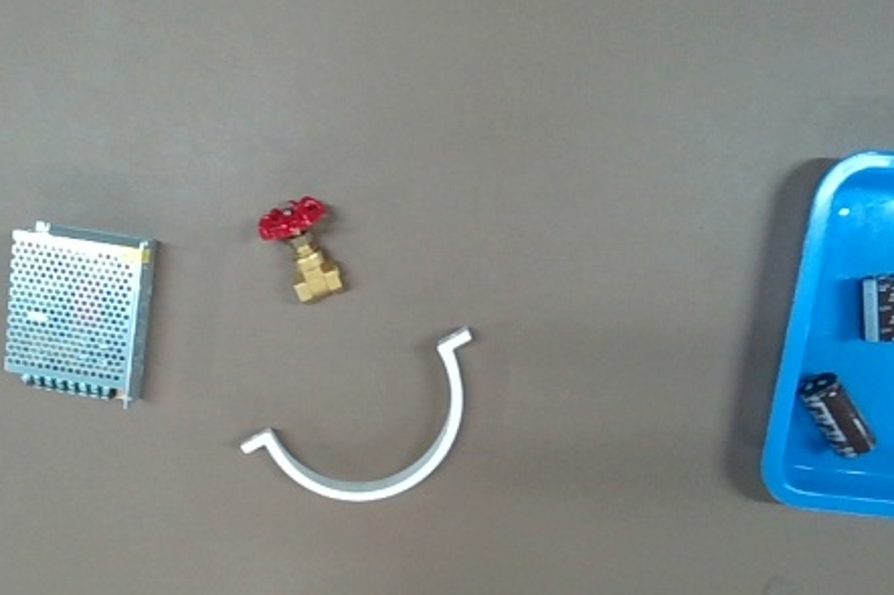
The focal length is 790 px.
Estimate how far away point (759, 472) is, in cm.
62.1
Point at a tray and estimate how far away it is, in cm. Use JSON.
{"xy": [795, 413], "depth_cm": 60.4}
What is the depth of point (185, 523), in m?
0.661
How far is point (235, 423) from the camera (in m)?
0.641
